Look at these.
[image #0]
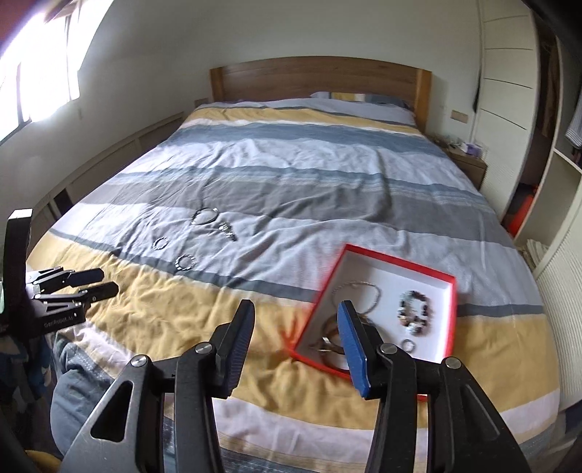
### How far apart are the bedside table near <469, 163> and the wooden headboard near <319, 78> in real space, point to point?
I get 51.5 in.

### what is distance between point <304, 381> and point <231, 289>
Around 7.4 in, point to point.

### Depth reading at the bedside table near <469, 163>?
47.6 in, roughly.

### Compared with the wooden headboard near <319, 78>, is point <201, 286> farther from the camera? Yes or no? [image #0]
no

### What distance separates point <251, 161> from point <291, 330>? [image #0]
Around 24.9 in, point to point.

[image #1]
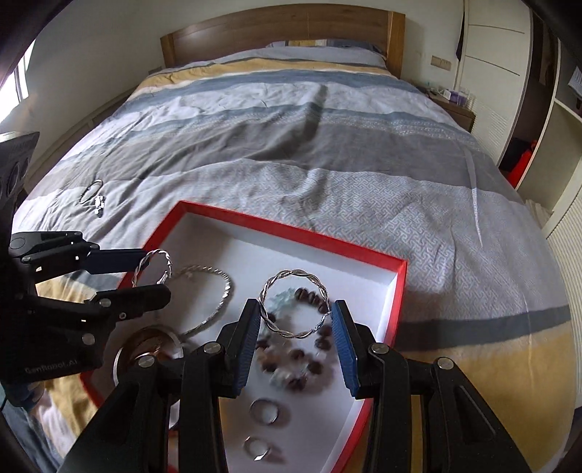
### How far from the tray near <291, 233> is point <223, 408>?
The distance is about 5.5 in.

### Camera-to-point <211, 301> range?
6.8 in or so.

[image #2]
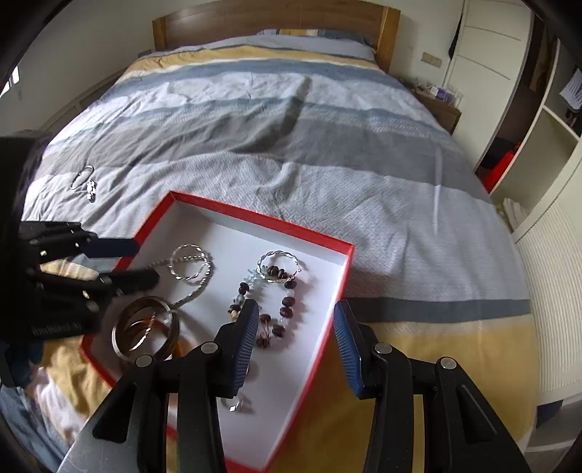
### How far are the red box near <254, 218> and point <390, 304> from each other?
Close to 5.8 in.

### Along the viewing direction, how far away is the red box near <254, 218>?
I'd say 7.9 in.

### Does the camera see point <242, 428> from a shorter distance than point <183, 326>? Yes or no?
yes

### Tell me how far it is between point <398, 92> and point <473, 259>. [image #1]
Best guess: 25.9 in.

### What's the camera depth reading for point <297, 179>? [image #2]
10.7 in or so.

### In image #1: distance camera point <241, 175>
10.0 in from the camera.

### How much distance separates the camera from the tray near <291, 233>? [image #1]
About 6.5 in.

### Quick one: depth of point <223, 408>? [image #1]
It's 4.9 in away.

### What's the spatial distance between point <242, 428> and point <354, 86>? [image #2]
31.4 in or so.

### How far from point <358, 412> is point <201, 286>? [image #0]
I get 12.4 in.

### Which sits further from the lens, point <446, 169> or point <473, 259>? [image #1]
Point <446, 169>, it's more distant.

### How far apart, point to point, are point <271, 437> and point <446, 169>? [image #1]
About 14.4 in apart.

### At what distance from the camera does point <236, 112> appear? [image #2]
15.1 in.

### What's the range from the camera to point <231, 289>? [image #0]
Estimated at 14.1 in.

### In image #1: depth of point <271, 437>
4.4 in, roughly.

